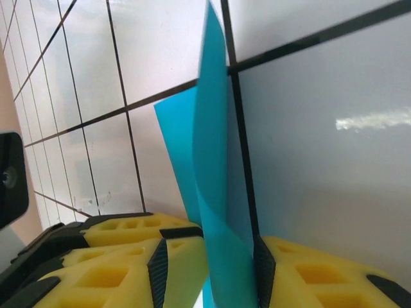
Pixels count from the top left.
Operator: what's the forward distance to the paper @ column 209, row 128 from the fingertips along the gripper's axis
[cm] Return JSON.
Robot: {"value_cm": 2.0}
